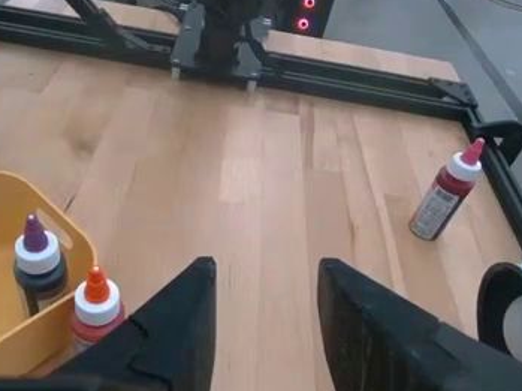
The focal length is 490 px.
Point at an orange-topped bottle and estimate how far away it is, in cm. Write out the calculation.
Pixel: (100, 309)
Endpoints: (75, 309), (123, 309)
Size in the image = 123 - 75 = 48 px
Physical size: about 2.8 cm
Depth = focal length * physical size / size in the image = 490 * 2.8 / 48 = 28.6 cm
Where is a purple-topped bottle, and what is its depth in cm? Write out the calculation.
Pixel: (41, 273)
Endpoints: (14, 271), (62, 253)
Size in the image = sqrt((62 - 14)^2 + (271 - 253)^2) = 51 px
Physical size: about 3.3 cm
Depth = focal length * physical size / size in the image = 490 * 3.3 / 51 = 31.7 cm
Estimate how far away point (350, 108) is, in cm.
68.6
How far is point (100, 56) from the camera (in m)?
0.685
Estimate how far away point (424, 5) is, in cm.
355.7
